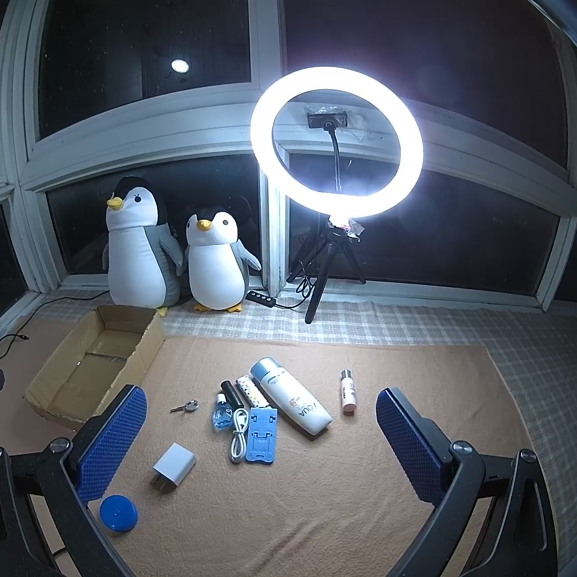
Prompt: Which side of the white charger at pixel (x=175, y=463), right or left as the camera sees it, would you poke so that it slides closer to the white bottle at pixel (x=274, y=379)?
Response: left

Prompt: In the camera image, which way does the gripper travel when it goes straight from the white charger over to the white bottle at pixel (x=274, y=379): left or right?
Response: right

